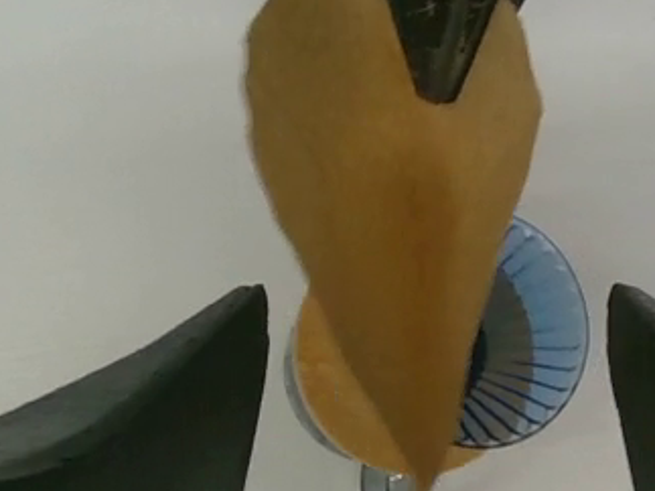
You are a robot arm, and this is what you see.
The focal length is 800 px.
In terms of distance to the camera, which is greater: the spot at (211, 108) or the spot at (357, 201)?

The spot at (211, 108).

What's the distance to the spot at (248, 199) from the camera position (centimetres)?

About 49.3cm.

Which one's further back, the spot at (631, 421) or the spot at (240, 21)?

The spot at (240, 21).

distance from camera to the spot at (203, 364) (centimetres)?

About 11.2cm.

